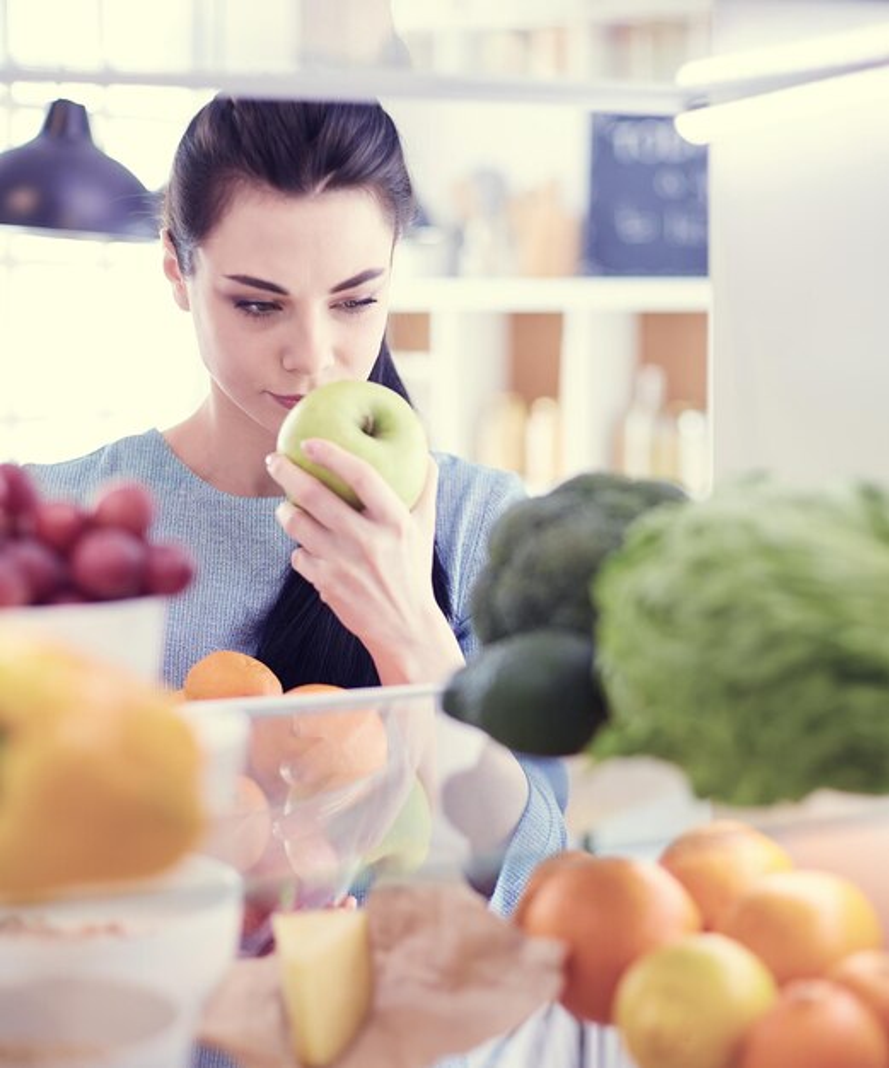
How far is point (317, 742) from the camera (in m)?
0.674
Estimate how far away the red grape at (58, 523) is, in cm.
58.1
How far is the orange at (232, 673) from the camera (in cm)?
77.2
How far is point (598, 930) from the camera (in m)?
0.623
